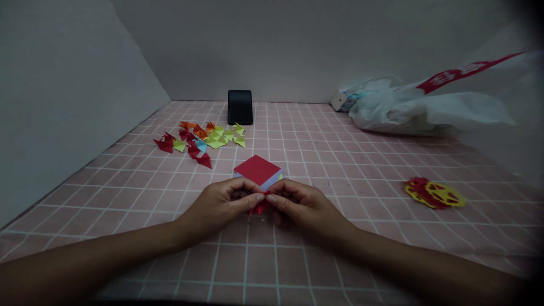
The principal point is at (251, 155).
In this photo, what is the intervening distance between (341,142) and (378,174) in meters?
0.126

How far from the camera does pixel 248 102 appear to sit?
429mm

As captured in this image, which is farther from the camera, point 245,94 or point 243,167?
point 245,94

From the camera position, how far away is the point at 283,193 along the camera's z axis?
20.6 cm

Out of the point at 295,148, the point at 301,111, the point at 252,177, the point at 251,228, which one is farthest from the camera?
the point at 301,111

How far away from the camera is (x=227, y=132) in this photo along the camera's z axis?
1.224 ft

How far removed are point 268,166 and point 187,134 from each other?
0.233 m

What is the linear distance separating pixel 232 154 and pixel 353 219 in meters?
0.278

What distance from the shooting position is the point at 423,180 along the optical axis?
27.1cm

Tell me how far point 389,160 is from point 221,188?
395 millimetres

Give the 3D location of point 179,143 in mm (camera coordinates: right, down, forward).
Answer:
(-186, -42, 343)

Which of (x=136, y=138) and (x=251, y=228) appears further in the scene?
(x=136, y=138)

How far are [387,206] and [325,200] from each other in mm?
169

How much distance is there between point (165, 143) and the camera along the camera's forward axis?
0.327 metres

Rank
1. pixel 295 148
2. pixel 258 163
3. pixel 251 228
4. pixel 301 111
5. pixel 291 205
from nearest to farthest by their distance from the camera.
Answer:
pixel 291 205 → pixel 251 228 → pixel 258 163 → pixel 295 148 → pixel 301 111

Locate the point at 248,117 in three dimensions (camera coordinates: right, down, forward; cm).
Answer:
(-0.9, -15.9, 41.2)

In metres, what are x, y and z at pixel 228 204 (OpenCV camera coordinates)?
(-0.029, 0.080, 0.165)

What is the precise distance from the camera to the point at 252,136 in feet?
1.219

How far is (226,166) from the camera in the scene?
11.56 inches

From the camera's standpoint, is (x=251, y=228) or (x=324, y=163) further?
(x=324, y=163)

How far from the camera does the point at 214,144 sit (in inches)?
13.28

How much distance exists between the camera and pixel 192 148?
32.3cm

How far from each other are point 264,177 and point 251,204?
0.312 ft
